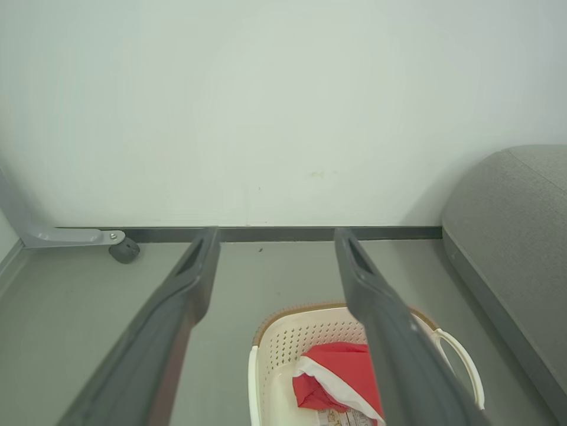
**Question:** How far are pixel 12,315 and pixel 24,328 from each other in cm?
**Answer:** 5

**Question:** How far are pixel 35,327 and pixel 71,318 from each other in cm?
**Answer:** 6

**Question:** How far are pixel 414,258 and pixel 134,117 from each other in cm?
**Answer:** 73

**Question:** Compute the depth of pixel 12,315 in camera coordinates. Give it in cm.
**Answer:** 53

**Question:** the camera and pixel 24,328 more than 100 cm apart? Reply YES or NO.
**Answer:** NO

**Question:** I need to know which of pixel 424,223 and pixel 35,327 is farther from the camera.
**Answer:** pixel 424,223

**Question:** From where this photo was taken, how far away is pixel 71,318 in cm?
**Answer:** 54

**Question:** Camera-to-pixel 414,258 range in cm?
**Answer:** 76

